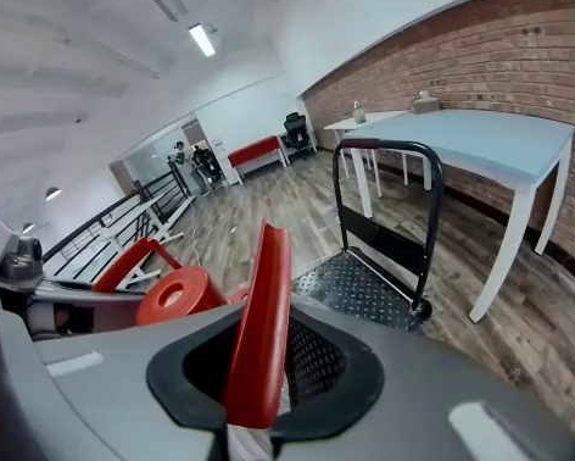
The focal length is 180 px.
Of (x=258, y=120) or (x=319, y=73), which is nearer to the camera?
(x=319, y=73)

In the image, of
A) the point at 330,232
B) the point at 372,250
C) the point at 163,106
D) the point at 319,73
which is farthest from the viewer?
the point at 163,106

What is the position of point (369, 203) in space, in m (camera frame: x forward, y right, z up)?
(1.424, 0.672, 0.215)

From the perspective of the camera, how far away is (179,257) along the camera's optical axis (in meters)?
2.028

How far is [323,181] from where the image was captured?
8.130 ft

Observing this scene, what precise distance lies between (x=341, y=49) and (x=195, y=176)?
160.46 inches

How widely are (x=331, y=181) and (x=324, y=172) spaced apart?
420mm

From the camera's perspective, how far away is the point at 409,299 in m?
0.688

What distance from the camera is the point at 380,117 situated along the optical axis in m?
1.349

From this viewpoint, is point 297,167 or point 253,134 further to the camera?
point 253,134

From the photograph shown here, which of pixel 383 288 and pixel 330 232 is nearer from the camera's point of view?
pixel 383 288

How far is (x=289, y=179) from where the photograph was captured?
118.50 inches

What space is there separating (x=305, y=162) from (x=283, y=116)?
139.1cm

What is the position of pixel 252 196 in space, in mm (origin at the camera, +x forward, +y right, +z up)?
(2958, -575, 556)

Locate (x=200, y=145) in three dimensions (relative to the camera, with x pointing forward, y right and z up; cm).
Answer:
(431.3, -235.9, 229.1)

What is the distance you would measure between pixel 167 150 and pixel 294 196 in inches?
165.53

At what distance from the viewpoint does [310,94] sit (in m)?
3.120

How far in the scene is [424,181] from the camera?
57.18 inches

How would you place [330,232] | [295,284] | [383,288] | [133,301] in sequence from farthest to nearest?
[330,232] > [295,284] > [383,288] > [133,301]

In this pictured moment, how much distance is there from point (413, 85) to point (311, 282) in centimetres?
169.9

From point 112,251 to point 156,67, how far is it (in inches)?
158.66

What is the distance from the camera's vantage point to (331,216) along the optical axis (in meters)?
1.731

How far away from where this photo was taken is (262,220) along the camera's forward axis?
215.6 centimetres
